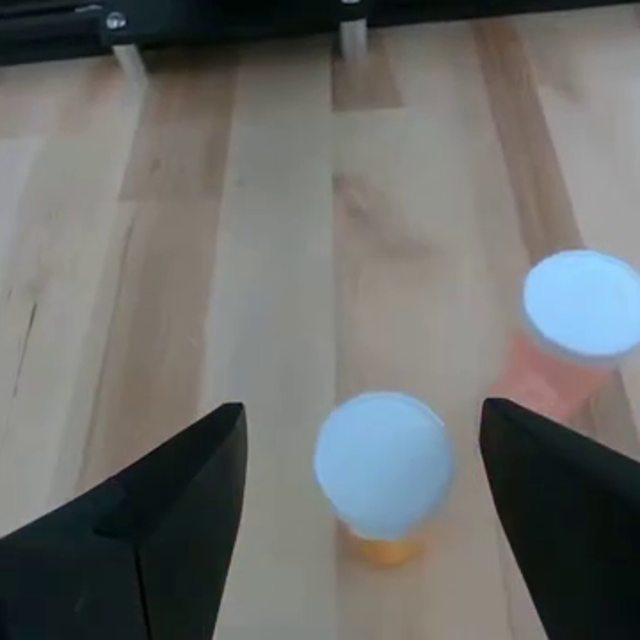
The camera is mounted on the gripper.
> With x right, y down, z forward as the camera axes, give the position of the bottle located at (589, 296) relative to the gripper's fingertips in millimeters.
(48, -25, 10)
